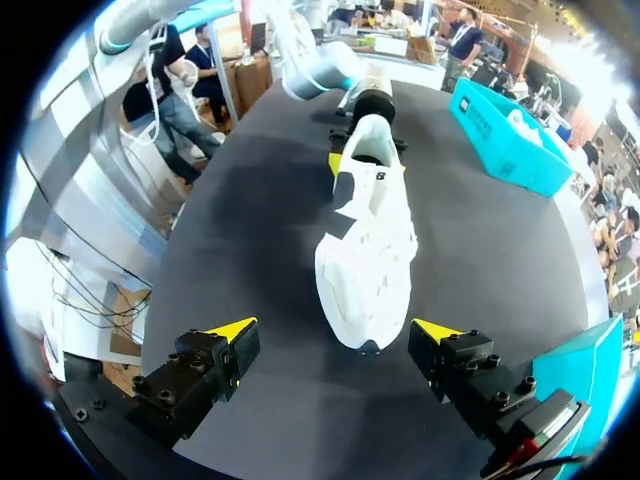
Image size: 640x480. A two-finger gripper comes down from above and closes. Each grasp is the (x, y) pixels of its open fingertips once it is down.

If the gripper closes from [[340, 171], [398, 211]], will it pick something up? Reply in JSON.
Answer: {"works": false, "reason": "slips"}

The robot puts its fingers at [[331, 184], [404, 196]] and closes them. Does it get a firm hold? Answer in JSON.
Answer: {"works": true}

